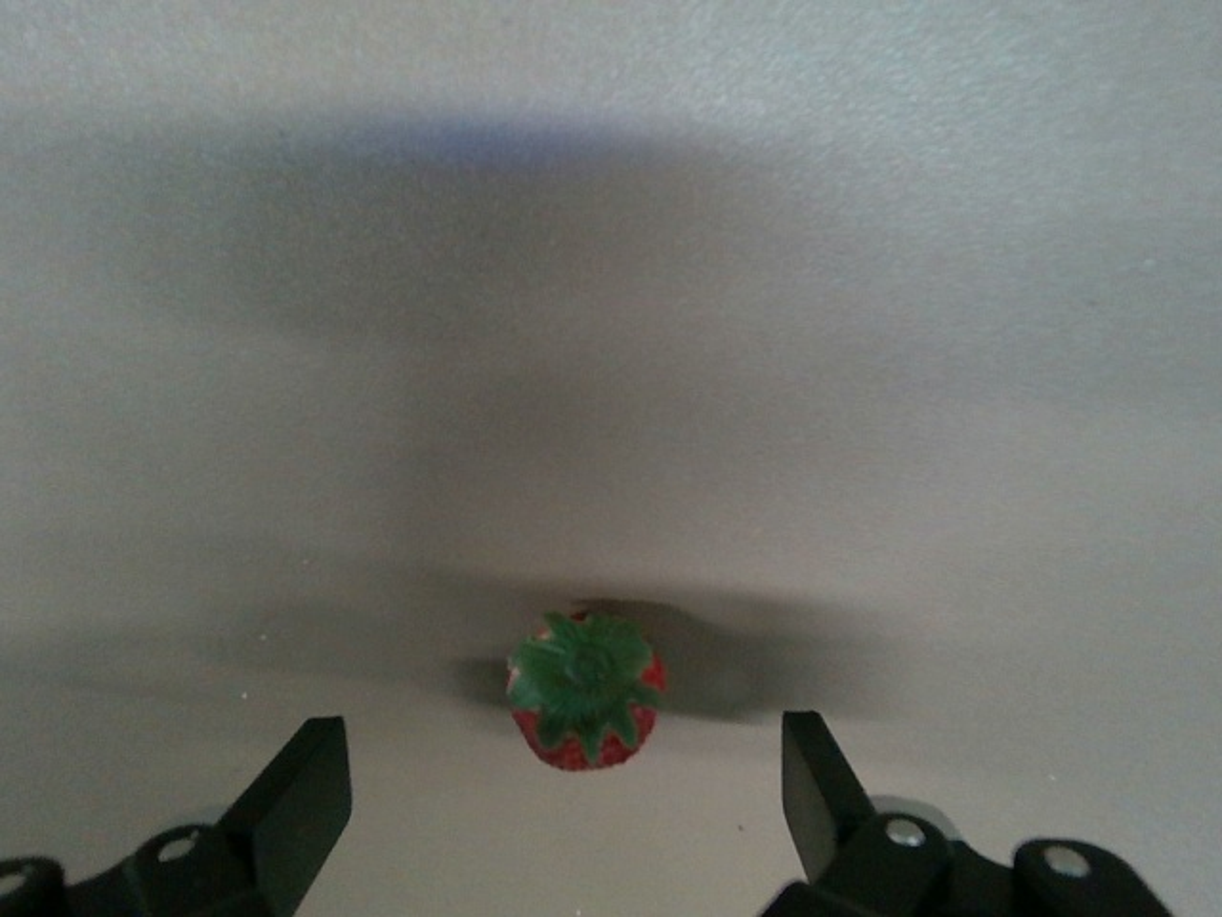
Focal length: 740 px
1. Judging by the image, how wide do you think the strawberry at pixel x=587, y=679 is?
2.9 cm.
